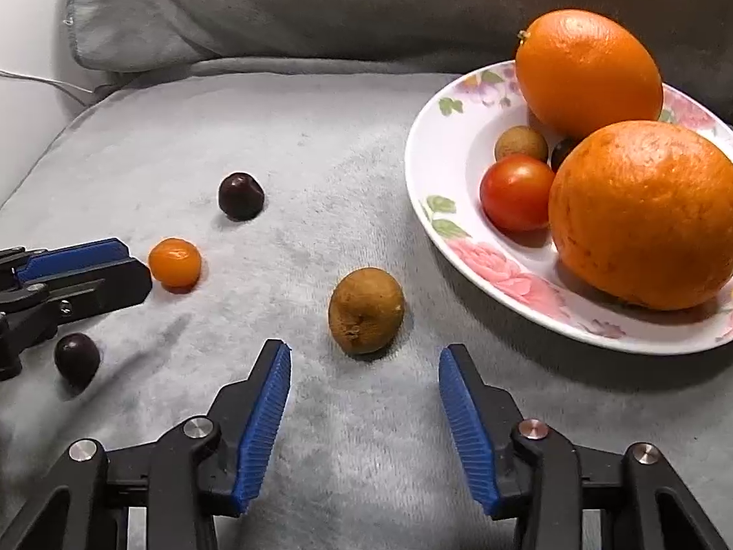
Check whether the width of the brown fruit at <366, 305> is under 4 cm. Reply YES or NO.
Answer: YES.
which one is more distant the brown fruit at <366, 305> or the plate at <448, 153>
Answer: The plate.
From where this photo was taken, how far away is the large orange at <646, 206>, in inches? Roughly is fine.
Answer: 3 in.
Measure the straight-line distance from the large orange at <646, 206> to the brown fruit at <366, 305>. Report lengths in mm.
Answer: 90 mm.
